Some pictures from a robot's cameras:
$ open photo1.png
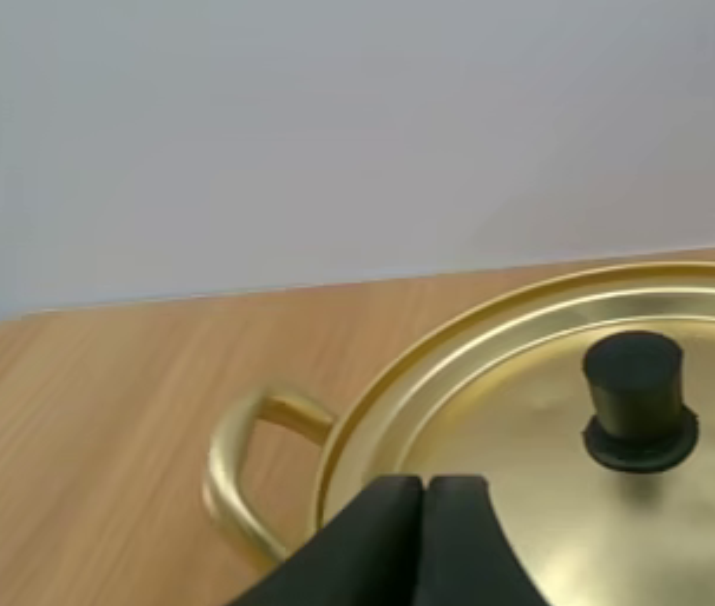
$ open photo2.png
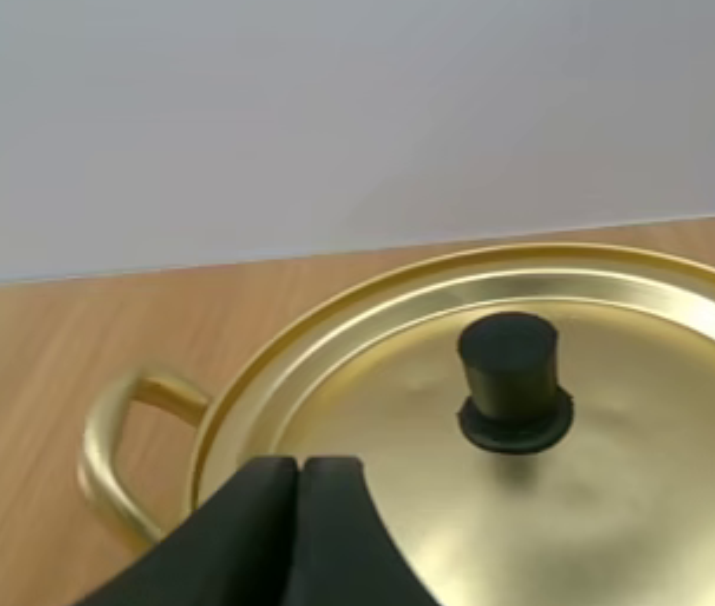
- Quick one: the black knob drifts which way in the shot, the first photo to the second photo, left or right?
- Left
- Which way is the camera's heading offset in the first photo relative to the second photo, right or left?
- Left
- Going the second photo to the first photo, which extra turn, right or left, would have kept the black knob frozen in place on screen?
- Right
